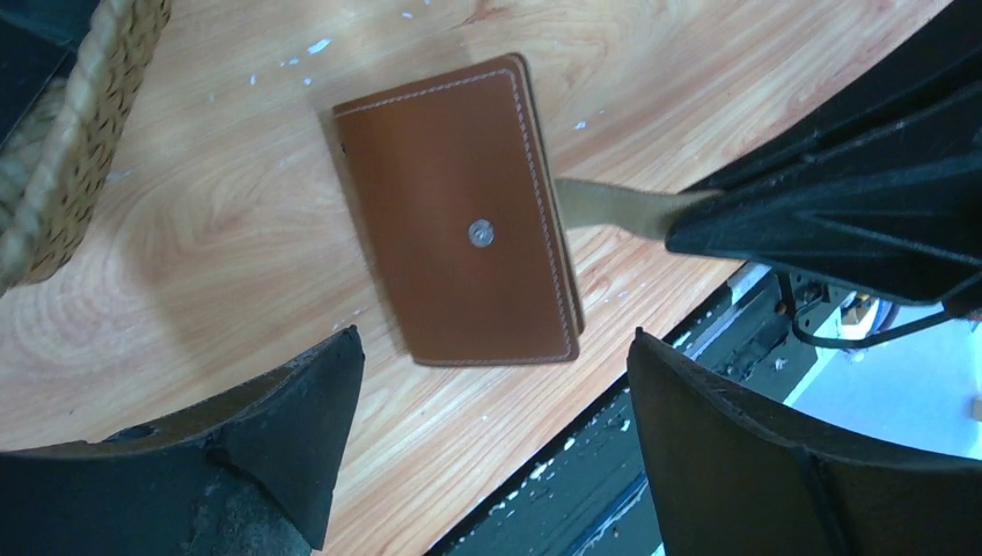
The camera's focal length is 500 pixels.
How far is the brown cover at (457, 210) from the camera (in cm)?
17.5
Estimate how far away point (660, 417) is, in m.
0.118
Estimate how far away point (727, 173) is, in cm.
14.8
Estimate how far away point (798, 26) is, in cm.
33.3
